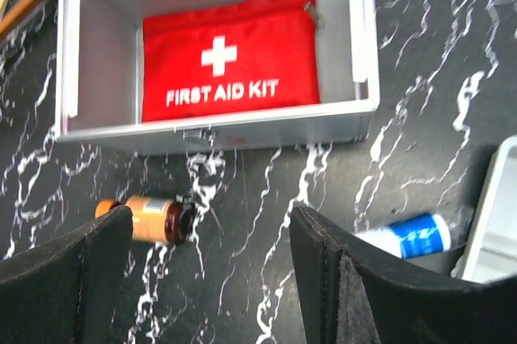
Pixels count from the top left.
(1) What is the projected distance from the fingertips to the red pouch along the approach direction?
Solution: 21 centimeters.
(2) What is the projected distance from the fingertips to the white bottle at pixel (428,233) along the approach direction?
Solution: 5 centimeters.
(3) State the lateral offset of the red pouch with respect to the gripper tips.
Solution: 2 centimeters to the right.
